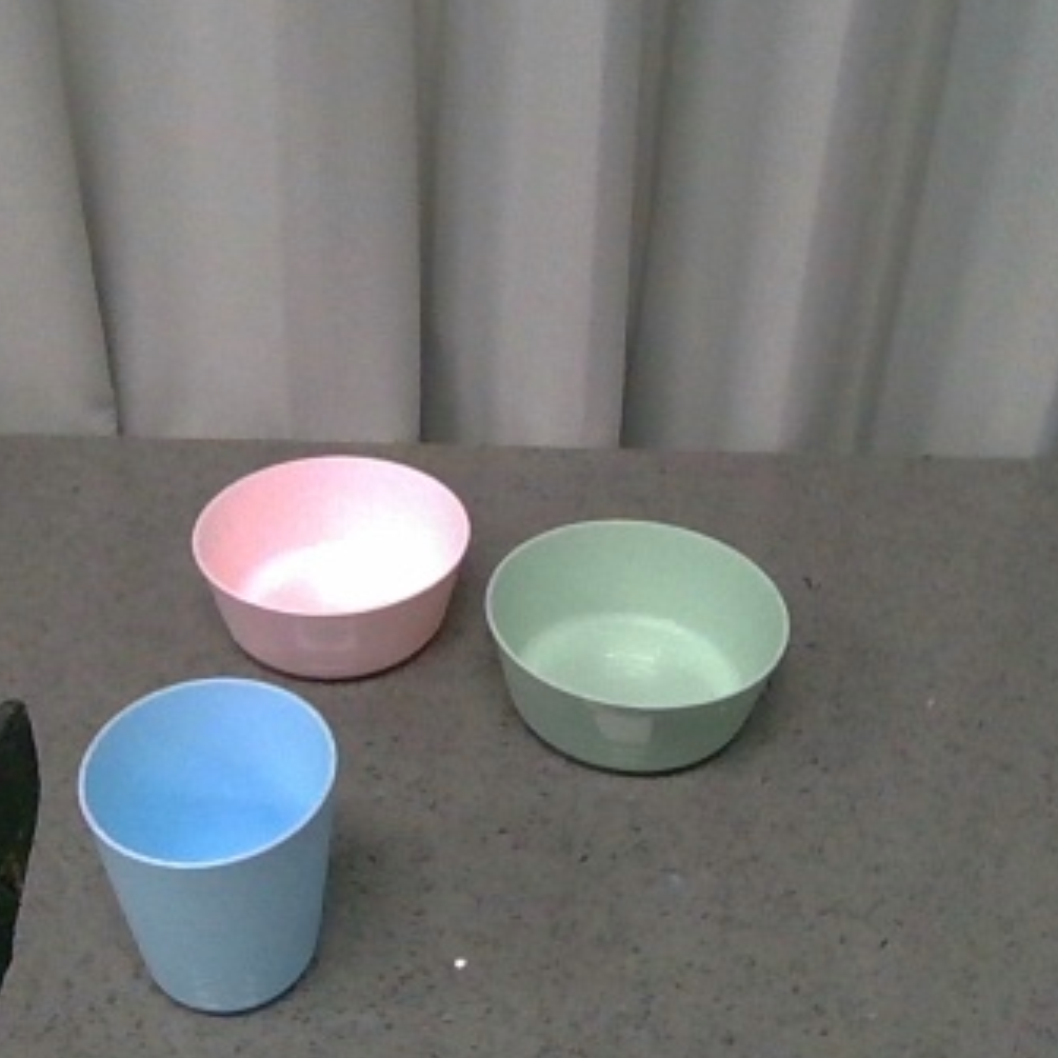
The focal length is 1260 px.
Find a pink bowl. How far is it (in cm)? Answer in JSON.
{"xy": [330, 557], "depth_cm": 59.9}
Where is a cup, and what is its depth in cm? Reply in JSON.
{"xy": [210, 778], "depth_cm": 41.6}
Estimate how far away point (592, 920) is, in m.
0.425
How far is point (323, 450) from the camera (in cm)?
70.9
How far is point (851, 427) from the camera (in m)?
0.737
